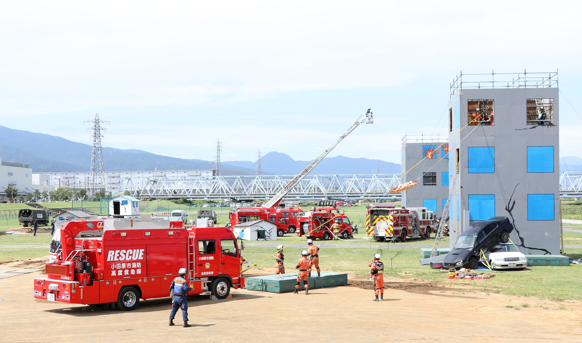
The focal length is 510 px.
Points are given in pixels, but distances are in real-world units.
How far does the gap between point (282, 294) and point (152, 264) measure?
5.65 metres

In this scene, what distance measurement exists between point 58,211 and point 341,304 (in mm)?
59089

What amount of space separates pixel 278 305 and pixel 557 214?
22796 mm

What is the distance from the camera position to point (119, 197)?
196ft

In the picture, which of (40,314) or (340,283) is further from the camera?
(340,283)

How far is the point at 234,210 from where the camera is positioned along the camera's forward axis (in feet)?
200

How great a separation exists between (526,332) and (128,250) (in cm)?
1205

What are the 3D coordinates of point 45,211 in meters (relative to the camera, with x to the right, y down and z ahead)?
(-31.50, 5.16, 65.62)

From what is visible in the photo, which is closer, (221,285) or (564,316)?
(564,316)

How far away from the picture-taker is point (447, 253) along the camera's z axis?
2838cm

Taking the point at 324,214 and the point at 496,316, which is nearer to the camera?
the point at 496,316

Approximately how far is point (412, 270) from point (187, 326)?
15933mm

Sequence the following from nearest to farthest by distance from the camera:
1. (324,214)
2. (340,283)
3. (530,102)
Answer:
(340,283)
(530,102)
(324,214)

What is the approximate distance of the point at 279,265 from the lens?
22.9m

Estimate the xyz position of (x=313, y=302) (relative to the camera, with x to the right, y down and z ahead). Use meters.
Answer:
(0.80, 4.66, 18.14)

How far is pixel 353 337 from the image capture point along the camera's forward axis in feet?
42.1

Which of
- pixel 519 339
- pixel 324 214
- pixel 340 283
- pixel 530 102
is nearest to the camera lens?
pixel 519 339

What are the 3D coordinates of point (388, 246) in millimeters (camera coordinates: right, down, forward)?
(7548, 5819, 39469)

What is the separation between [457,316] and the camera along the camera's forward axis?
15.7m

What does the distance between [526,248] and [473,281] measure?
11275mm

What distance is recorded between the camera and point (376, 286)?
18.5 m

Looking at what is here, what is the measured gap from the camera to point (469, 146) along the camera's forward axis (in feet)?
109

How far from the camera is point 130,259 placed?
54.5 ft
